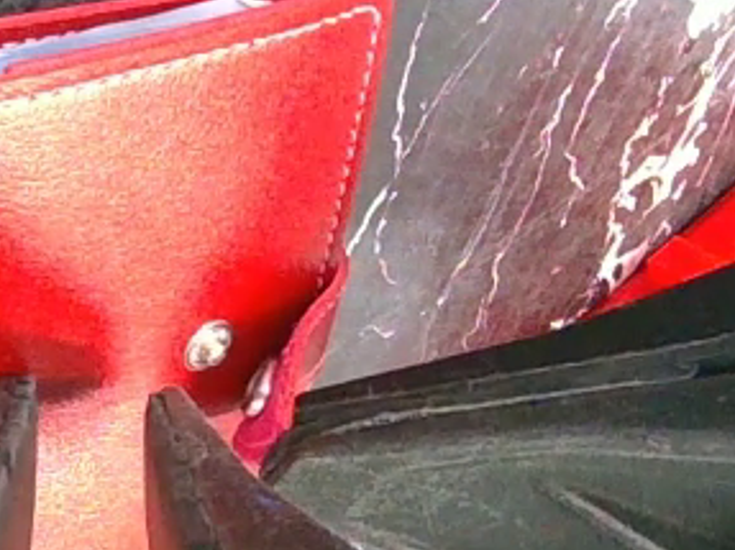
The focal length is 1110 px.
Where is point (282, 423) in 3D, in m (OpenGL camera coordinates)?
(-0.012, -0.021, -0.159)

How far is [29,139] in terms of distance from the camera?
4.56 inches

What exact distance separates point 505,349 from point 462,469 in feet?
0.059

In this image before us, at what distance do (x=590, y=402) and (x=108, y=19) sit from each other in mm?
78

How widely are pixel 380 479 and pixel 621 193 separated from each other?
0.175 m

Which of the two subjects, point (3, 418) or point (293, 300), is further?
point (293, 300)

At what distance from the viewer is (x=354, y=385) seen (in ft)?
0.529

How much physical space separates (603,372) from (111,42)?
0.254ft

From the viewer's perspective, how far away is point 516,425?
151mm

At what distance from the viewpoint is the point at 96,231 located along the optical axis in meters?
0.130

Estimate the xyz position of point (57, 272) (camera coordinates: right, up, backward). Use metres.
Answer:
(-0.037, 0.000, -0.130)

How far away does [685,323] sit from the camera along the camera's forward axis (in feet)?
0.519

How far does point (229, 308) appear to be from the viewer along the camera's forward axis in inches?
6.20

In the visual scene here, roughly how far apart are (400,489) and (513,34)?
105 mm

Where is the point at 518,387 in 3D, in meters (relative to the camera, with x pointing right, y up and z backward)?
(0.019, -0.015, -0.156)

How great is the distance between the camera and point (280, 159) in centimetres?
14.7

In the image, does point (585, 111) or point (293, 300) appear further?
point (585, 111)

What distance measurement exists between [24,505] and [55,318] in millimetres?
24

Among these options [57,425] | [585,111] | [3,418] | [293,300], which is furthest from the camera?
[585,111]

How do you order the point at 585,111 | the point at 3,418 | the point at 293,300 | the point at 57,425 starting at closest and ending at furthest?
the point at 3,418, the point at 57,425, the point at 293,300, the point at 585,111

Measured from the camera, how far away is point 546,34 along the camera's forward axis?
9.36 inches

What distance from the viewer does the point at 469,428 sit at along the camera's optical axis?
152 millimetres

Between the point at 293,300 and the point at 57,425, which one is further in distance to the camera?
the point at 293,300
